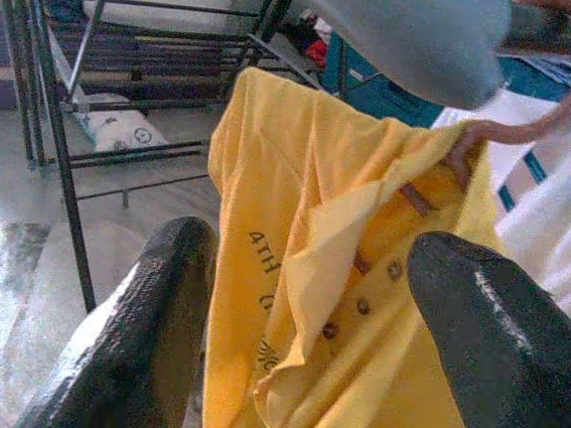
Query: Which one's further back, the spot at pixel (445, 267) or the spot at pixel (282, 159)?
Result: The spot at pixel (282, 159)
